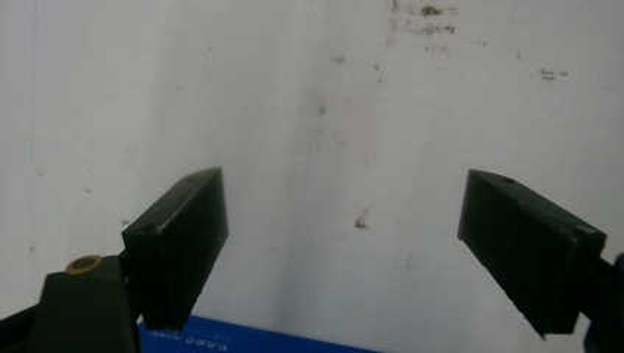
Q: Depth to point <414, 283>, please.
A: 0.208 m
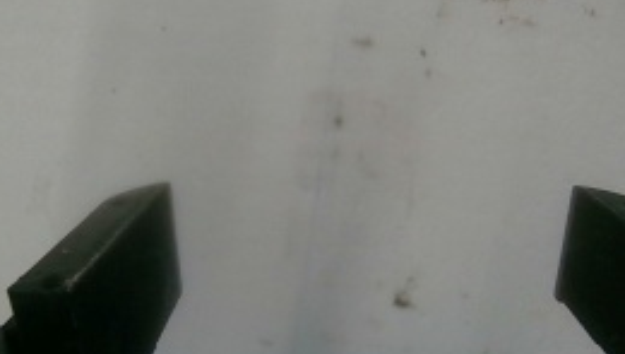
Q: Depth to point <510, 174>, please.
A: 0.202 m
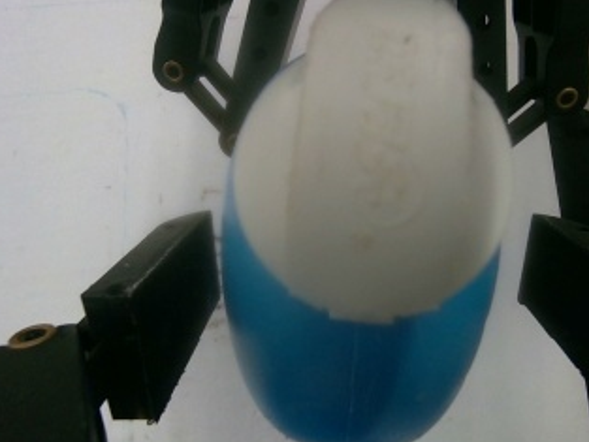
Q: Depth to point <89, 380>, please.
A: 0.063 m
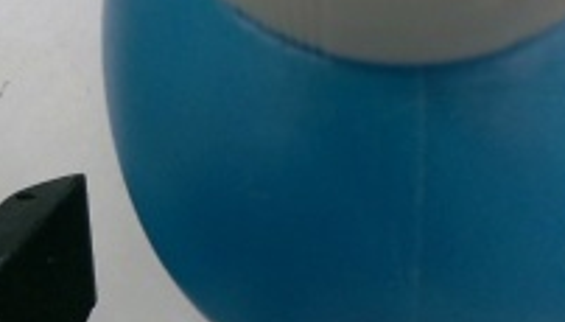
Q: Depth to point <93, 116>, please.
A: 0.229 m
